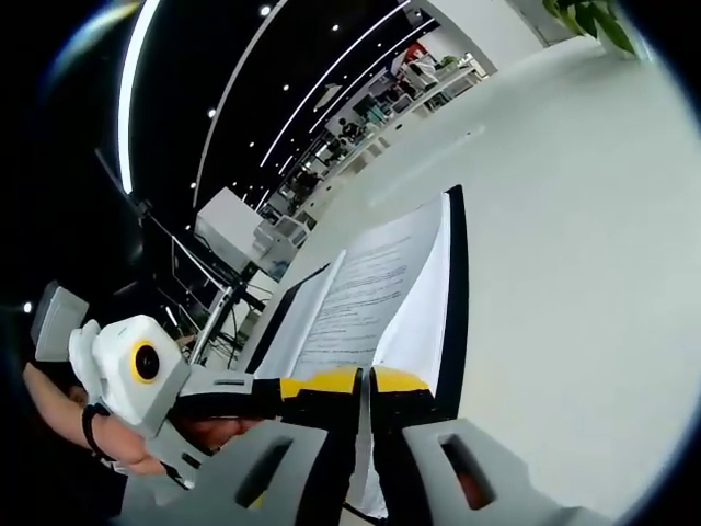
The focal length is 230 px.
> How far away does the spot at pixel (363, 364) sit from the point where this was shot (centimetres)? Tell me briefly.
Depth: 17.1 centimeters.
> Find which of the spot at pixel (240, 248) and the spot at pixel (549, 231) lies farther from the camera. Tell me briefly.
The spot at pixel (240, 248) is farther.
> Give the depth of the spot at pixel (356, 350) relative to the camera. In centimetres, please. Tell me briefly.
Estimated at 19.1 centimeters.
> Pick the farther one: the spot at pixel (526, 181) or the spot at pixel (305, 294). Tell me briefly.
My answer is the spot at pixel (305, 294).
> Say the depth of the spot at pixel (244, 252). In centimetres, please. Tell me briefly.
The spot at pixel (244, 252) sits about 408.5 centimeters away.
